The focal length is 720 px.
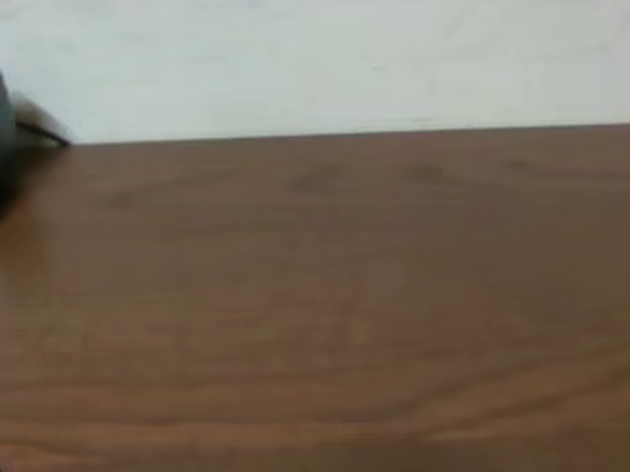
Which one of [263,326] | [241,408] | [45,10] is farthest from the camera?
[45,10]

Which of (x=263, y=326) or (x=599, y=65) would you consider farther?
(x=599, y=65)

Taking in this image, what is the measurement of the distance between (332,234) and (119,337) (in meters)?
0.148

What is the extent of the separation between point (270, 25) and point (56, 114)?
0.188m

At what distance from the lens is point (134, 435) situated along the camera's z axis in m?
0.323

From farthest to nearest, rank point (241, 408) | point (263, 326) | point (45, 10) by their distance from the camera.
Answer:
point (45, 10) → point (263, 326) → point (241, 408)

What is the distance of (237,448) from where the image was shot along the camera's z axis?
31.2 centimetres

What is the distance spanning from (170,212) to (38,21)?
0.627 ft

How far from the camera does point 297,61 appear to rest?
569mm

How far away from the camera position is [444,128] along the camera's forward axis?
23.45 inches

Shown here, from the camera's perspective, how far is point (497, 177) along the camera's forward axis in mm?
517

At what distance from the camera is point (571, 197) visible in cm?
48.6

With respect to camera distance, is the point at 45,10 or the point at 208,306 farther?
the point at 45,10

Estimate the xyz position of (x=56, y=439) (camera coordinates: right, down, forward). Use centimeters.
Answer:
(-11.3, 9.0, 32.4)

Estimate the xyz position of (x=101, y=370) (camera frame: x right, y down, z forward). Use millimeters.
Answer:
(-104, 66, 362)

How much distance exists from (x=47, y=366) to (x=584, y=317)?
277 millimetres

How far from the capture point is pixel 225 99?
0.586m

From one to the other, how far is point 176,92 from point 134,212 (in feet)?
0.428

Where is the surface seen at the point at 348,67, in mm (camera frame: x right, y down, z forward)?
(28, -132, 572)

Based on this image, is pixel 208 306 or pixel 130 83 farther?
pixel 130 83

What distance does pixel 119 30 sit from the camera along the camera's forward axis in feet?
1.836

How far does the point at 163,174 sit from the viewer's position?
547 mm

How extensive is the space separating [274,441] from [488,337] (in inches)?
4.87
